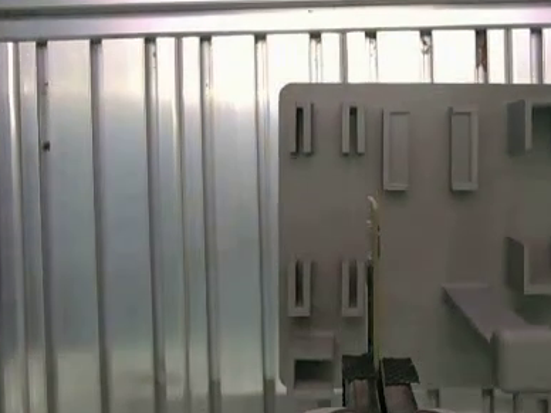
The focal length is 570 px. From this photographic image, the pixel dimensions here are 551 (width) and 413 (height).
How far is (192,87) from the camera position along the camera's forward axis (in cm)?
41.1

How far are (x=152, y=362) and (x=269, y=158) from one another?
0.563 ft

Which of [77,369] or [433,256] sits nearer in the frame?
[433,256]

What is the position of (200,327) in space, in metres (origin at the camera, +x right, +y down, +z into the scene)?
(-0.053, 0.087, 0.424)

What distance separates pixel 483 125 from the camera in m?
0.381

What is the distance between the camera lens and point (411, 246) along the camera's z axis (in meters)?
0.393

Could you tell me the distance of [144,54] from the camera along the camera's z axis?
0.412 metres

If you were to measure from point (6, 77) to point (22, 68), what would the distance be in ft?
0.043

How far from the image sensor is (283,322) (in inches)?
16.11

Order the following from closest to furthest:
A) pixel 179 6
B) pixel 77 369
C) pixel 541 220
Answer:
pixel 541 220
pixel 179 6
pixel 77 369

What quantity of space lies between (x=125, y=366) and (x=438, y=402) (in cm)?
22.9

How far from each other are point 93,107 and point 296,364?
0.233 metres

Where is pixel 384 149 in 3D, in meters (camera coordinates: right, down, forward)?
(0.075, -0.039, 0.380)

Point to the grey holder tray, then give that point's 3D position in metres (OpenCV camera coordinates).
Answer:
(428, 216), at (0.108, 0.007, 0.390)

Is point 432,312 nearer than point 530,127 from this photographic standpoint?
No

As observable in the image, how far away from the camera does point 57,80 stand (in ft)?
1.382

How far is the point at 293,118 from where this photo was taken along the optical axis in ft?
1.230

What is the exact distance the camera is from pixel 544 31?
37.8 cm
